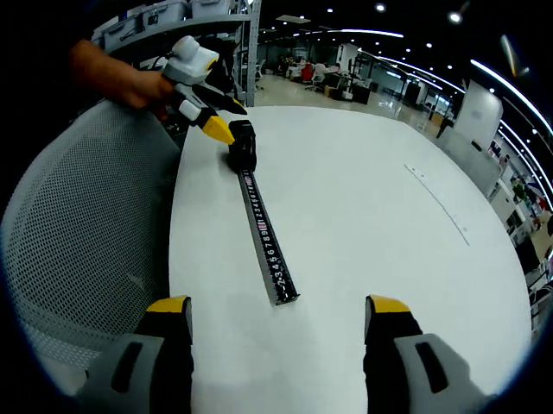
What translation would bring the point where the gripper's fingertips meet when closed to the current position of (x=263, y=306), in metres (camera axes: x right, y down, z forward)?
(-0.022, 0.040, 0.055)

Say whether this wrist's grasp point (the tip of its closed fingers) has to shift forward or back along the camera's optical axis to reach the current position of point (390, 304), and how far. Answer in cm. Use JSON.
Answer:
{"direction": "back", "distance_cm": 3.9}

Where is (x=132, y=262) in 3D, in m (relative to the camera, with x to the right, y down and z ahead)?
(-0.182, 0.061, 0.166)

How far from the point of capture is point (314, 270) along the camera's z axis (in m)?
0.21

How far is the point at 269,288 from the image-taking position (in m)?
0.19

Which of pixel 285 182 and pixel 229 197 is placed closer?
pixel 229 197

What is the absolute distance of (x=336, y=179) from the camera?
0.34 meters

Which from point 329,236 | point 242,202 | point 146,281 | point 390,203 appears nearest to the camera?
point 146,281

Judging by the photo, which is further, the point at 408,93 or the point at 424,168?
the point at 408,93

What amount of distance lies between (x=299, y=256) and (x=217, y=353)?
0.503ft

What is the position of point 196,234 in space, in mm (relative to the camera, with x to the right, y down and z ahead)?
(-115, 29, 234)

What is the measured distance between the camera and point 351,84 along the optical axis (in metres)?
3.65

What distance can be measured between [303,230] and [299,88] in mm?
5163

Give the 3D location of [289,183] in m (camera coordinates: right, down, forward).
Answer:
(0.017, -0.053, 0.317)

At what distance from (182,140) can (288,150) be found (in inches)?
11.77

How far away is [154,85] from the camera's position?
192 millimetres

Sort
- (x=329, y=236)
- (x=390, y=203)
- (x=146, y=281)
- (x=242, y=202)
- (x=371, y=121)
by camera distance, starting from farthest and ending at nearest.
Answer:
(x=371, y=121) → (x=390, y=203) → (x=242, y=202) → (x=329, y=236) → (x=146, y=281)

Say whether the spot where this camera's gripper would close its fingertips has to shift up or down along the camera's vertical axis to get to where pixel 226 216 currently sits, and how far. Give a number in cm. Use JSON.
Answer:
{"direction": "up", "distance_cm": 5.7}

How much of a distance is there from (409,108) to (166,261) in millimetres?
6682

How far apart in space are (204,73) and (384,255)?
412 millimetres

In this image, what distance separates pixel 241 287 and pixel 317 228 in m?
0.13

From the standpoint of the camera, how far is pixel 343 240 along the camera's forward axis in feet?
0.81

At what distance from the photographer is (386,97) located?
4178mm

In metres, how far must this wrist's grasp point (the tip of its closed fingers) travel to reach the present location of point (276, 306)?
0.07

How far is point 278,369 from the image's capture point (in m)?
0.14

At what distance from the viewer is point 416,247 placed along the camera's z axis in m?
0.24

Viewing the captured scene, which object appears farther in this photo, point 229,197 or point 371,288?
point 229,197
